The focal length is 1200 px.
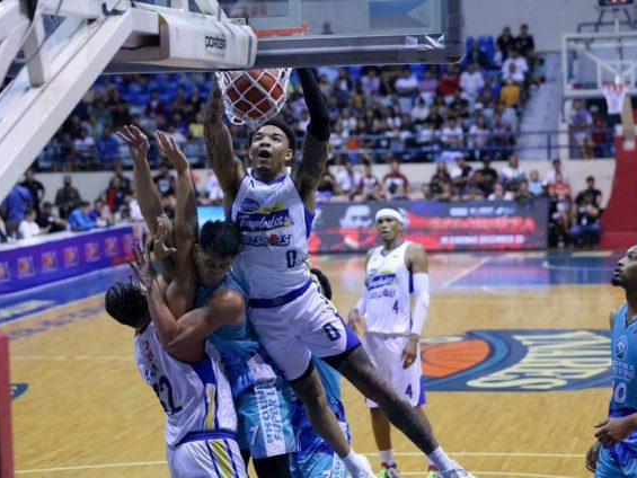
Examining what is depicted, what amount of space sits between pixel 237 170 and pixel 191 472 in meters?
1.57

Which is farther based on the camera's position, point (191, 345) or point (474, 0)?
point (474, 0)

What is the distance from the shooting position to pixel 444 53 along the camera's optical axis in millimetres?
5146

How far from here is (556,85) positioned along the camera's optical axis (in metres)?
28.5

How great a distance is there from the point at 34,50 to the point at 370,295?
5777 mm

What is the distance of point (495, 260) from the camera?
71.1 feet

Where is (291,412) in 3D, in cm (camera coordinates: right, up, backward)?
(-14, -92, -635)

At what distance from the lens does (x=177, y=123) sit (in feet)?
91.4

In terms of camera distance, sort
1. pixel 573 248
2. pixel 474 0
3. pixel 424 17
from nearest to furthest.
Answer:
pixel 424 17
pixel 573 248
pixel 474 0

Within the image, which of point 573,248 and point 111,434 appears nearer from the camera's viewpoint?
point 111,434

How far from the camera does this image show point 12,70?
3801 mm

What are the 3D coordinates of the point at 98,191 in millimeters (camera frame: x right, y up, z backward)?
(-4871, 1062, -26455)

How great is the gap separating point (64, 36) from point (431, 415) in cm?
710

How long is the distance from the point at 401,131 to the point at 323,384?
2087 centimetres

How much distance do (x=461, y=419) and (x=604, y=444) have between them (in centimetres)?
457

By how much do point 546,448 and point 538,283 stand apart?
946 cm

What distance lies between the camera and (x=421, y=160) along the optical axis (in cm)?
2615

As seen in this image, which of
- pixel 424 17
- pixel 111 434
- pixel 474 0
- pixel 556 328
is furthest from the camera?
pixel 474 0

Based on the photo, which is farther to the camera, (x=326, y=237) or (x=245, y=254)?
(x=326, y=237)

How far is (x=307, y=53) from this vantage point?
5.14 metres

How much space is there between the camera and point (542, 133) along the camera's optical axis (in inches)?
986

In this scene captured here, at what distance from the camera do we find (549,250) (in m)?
22.9

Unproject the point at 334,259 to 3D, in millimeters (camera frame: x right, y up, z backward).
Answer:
(295, -389, -22367)
